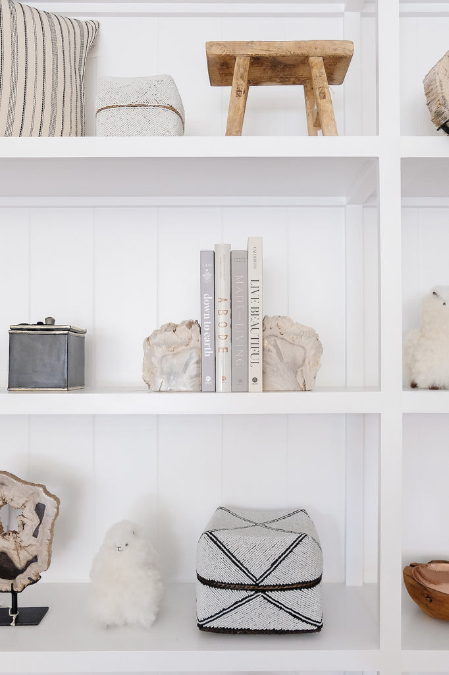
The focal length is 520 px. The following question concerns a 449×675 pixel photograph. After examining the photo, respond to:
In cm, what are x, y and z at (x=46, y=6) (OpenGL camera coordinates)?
(-40, 75, -119)

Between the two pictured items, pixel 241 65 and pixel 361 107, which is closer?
pixel 241 65

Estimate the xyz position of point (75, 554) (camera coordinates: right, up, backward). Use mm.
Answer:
(-335, -488, -1180)

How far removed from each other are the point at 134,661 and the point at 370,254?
0.94 m

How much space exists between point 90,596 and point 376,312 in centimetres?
83

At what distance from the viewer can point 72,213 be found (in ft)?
3.95

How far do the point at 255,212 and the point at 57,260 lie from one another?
467 millimetres

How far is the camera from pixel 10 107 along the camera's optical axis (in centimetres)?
99

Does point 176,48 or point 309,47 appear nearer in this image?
point 309,47

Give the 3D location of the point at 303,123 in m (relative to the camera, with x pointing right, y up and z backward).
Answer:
(0.18, 0.49, -1.20)

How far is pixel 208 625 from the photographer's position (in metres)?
0.95

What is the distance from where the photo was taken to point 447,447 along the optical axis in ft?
3.99

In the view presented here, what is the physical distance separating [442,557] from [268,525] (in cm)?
46

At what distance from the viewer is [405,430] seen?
3.99ft

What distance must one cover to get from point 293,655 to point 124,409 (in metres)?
0.52

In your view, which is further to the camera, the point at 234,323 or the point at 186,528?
the point at 186,528

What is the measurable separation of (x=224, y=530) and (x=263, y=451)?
0.24m

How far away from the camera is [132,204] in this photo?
1188 millimetres

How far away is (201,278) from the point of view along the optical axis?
95 cm

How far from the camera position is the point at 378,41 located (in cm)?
91

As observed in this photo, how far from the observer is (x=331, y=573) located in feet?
3.92
